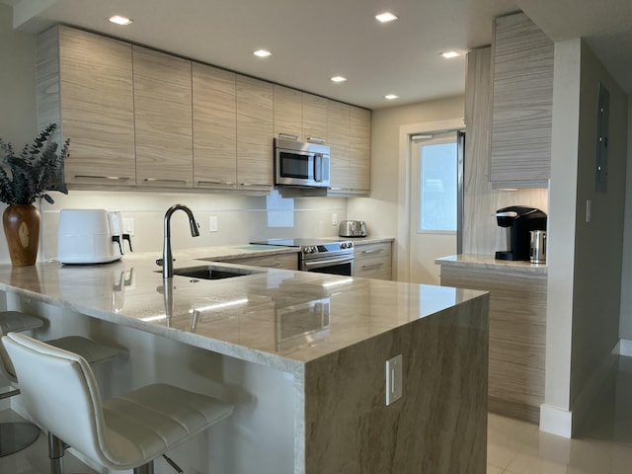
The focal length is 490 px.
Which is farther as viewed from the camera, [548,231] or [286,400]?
[548,231]

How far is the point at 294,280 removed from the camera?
205 cm

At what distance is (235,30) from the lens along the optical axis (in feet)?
9.47

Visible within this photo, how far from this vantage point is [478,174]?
318cm

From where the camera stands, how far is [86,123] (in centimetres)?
288

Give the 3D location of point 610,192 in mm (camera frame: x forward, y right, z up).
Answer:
(3342, 2020, 308)

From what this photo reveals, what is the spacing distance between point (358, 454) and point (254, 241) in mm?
3333

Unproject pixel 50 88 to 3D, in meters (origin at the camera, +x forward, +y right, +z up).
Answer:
(2.85, -1.55, 0.87)

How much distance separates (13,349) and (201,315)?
0.50m

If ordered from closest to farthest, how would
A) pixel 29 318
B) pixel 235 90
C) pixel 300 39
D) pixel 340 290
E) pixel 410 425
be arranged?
pixel 410 425 → pixel 340 290 → pixel 29 318 → pixel 300 39 → pixel 235 90

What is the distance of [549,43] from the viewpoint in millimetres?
2600

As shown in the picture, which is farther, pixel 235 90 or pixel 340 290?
pixel 235 90

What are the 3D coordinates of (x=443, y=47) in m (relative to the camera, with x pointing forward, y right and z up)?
(3.19, 0.84, 1.24)

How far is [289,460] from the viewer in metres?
1.48

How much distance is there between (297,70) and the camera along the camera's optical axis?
12.2ft

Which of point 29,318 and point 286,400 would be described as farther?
point 29,318

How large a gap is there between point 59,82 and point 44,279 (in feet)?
4.13

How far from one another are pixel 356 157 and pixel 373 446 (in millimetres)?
4055

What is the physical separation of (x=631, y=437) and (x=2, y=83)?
400cm

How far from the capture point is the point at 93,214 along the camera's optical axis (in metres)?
2.68

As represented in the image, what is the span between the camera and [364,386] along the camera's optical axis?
1.15 meters

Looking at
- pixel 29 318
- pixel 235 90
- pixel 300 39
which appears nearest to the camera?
pixel 29 318

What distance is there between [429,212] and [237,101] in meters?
2.23
